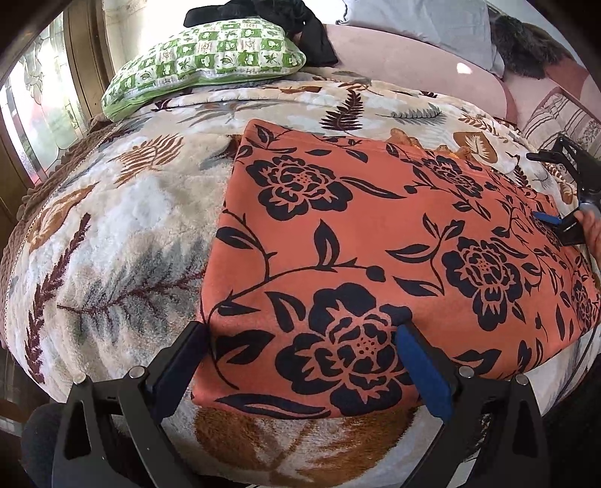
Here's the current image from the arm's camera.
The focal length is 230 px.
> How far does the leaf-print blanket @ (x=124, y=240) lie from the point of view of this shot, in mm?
152 mm.
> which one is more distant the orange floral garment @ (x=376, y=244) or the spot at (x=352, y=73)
The spot at (x=352, y=73).
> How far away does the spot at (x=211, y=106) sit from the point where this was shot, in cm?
35.2 cm.
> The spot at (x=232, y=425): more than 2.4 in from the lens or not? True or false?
True.
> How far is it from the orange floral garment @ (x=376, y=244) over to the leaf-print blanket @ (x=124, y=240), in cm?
19.5 cm.
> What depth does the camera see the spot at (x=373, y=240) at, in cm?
13.8 cm.
